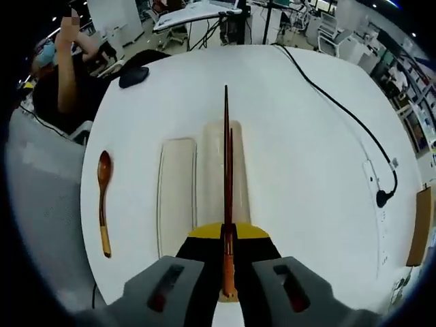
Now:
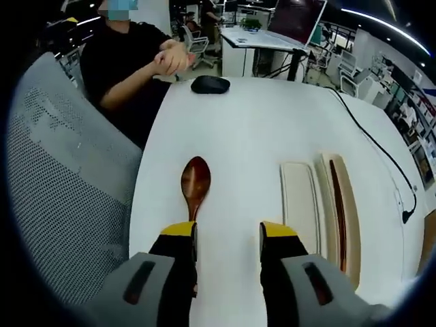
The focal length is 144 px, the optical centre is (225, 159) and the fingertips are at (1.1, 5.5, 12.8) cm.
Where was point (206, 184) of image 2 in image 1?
[108, 171]
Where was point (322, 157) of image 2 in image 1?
[206, 128]
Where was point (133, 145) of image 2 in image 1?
[78, 146]
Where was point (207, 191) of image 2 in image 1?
[110, 175]
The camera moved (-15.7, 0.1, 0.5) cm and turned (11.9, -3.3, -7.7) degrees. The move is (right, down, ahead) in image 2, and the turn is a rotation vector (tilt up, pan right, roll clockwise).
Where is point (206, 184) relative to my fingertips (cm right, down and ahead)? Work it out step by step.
Match in image 1: (108, 171)
Lens distortion: too large to triangulate
Estimated depth ~ 17.8 cm
Right of the camera = (x - centre x) * depth / focal length = (206 - 225) * 17.8 / 144 = -2.3 cm
Down from the camera = (y - centre y) * depth / focal length = (184 - 159) * 17.8 / 144 = 3.1 cm
Offset = (right, down, depth) - fingertips = (-2.3, 3.1, 17.8) - (1.1, 5.5, 12.8) = (-3.4, -2.4, 5.0) cm
Is that point where the fingertips would close? no
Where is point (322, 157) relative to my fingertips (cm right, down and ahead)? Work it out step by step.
Match in image 1: (206, 128)
Lens distortion: too large to triangulate
Estimated depth ~ 19.7 cm
Right of the camera ~ 15.9 cm
Down from the camera ~ -0.4 cm
Offset = (right, down, depth) - fingertips = (15.9, -0.4, 19.7) - (1.1, 5.5, 12.8) = (14.8, -5.9, 6.9) cm
Is that point where the fingertips would close? no
